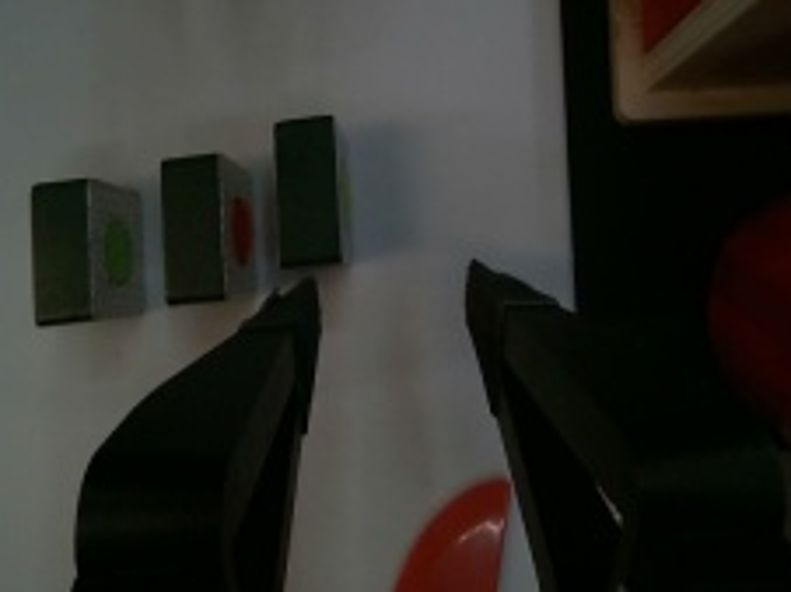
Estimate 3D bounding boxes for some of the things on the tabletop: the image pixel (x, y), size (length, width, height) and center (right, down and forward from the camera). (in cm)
- dark green block: [204, 197], [3.5, 2.4, 3.4], [-6.3, -2.2, 19.0] cm
- dark green block: [85, 232], [3.5, 2.4, 3.4], [-10.8, -1.7, 19.1] cm

